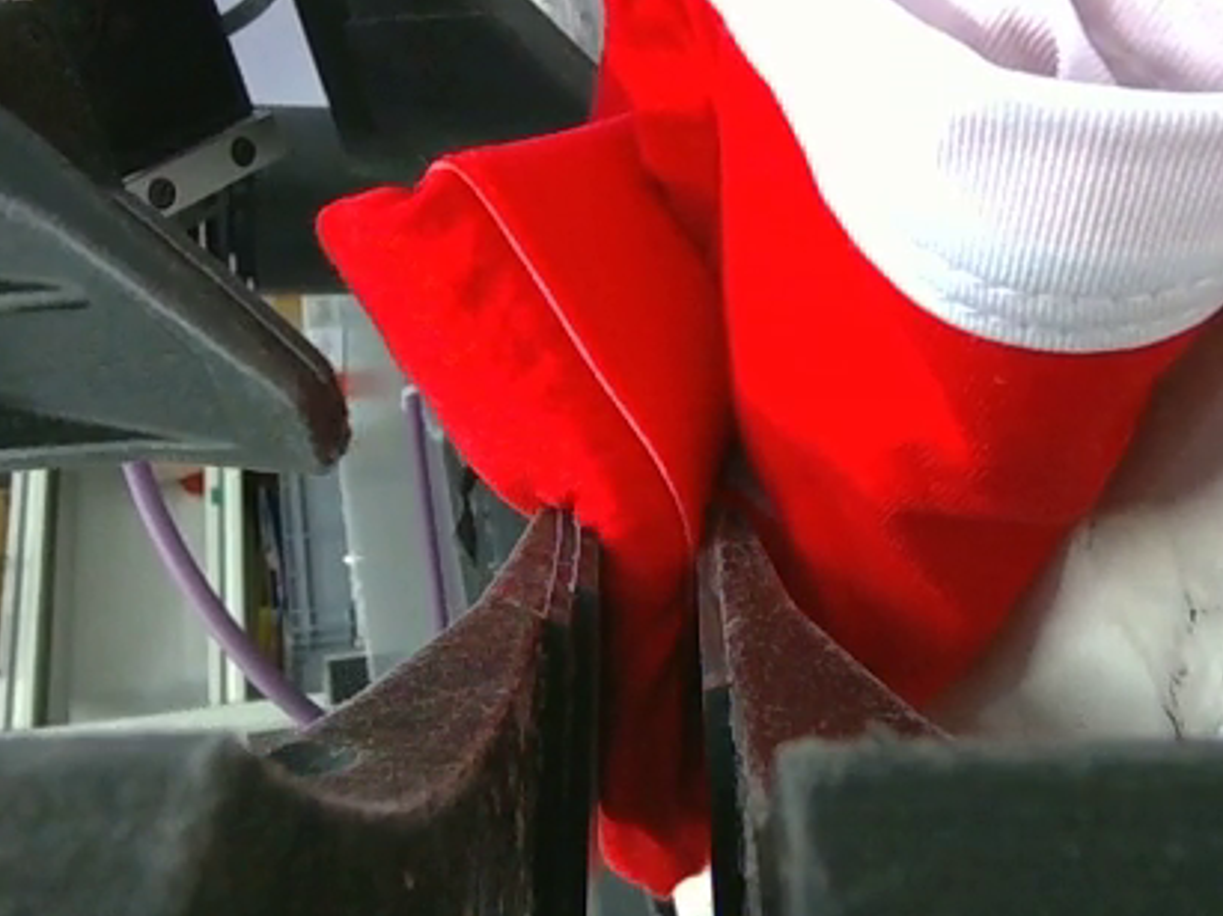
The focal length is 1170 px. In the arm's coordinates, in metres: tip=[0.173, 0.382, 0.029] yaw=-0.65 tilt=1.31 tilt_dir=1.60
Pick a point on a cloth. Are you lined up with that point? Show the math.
Cloth: at (1007, 16)
Spot straight below the gripper: (823, 521)
Gap right in the picture ≈ 0.071 m
Gap up in the picture ≈ 0.046 m
Picture right, in the arm's axes = (cos(yaw), sin(yaw)) = (cos(-0.65), sin(-0.65)) = (0.796, -0.605)
Picture up, in the arm's axes = (-sin(yaw), cos(yaw)) = (0.605, 0.796)
Move = gap right × picture right + gap up × picture up = 0.071 × (0.796, -0.605) + 0.046 × (0.605, 0.796) = (0.084, -0.006) m
Target = tip + move = (0.173, 0.382) + (0.084, -0.006) = (0.257, 0.376) m
Distance to move = √(0.084² + (-0.006)²) = 0.084 m
Lined up (within 0.02 m)? 0.084 ≥ 0.02, so no
